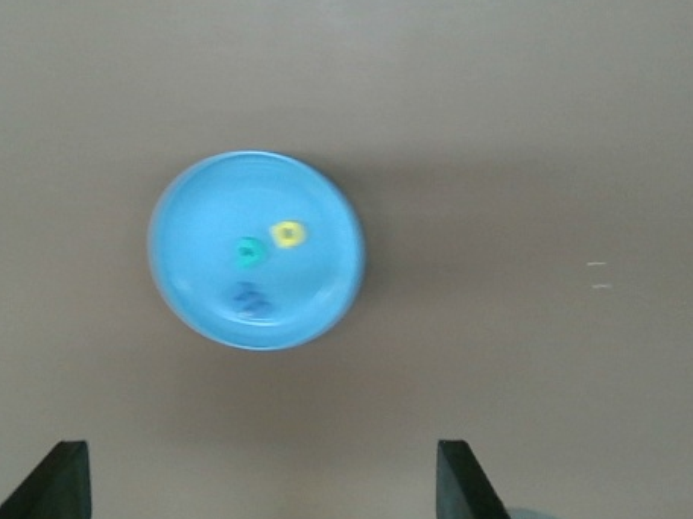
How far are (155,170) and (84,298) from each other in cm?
16.0

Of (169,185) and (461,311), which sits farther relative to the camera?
(461,311)

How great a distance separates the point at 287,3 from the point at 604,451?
1.787 ft

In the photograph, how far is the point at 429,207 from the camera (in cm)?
55.6

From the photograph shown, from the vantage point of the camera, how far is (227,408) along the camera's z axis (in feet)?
2.07

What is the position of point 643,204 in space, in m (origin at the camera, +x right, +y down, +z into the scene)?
(0.269, -0.051, 0.553)

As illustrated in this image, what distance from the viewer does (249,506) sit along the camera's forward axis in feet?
2.21

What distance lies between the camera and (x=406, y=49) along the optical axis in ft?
1.67

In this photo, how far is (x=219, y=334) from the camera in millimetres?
579

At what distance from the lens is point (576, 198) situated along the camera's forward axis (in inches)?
21.73

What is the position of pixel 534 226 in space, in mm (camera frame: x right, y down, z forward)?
(173, -31, 561)

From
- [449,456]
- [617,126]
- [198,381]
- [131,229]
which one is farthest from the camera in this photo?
[198,381]

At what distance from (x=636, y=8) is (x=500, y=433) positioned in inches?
16.62

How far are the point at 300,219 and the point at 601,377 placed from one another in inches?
13.36

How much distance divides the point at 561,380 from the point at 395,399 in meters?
0.17

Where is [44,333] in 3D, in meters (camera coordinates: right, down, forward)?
(-0.321, 0.079, 0.606)

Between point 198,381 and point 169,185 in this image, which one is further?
point 198,381

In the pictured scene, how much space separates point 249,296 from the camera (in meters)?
0.58

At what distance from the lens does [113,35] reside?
19.97 inches

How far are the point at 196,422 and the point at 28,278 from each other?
0.23 meters

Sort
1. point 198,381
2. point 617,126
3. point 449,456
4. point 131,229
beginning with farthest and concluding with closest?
point 198,381 > point 131,229 > point 617,126 > point 449,456

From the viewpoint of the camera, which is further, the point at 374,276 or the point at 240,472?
the point at 240,472

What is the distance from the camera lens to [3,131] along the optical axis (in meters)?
0.54
